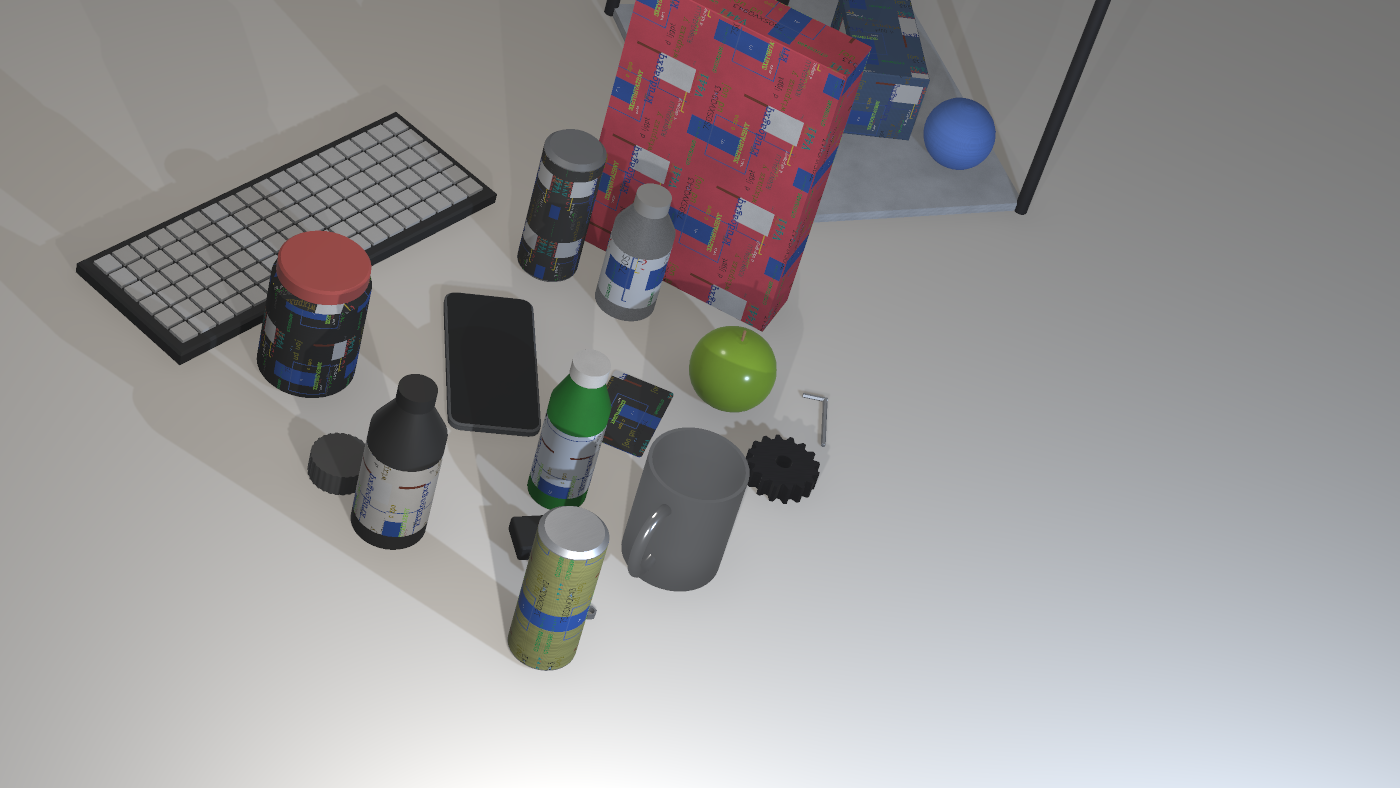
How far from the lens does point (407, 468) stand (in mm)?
2252

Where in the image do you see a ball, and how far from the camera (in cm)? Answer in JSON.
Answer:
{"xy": [959, 133], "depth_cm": 274.5}

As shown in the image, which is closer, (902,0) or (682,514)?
(682,514)

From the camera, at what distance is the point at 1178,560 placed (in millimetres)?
2502

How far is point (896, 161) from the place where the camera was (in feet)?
9.130

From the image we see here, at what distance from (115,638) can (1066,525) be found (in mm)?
798

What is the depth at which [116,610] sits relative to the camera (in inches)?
87.09

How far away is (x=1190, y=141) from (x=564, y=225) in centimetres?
72.3

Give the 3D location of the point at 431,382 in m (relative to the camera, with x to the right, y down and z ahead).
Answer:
(-0.200, -0.009, 2.242)

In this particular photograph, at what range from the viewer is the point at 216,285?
8.051 ft

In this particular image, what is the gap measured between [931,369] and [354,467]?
544mm

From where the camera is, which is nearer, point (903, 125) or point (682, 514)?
point (682, 514)

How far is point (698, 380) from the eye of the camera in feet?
8.123

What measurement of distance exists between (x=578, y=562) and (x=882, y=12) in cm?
84.3

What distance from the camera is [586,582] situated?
7.205 feet

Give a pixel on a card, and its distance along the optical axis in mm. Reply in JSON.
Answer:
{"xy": [634, 412], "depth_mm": 2481}

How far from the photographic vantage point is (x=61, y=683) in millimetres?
2153

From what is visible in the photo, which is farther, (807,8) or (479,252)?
(807,8)

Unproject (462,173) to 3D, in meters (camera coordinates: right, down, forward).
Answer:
(-0.207, -0.193, 2.622)
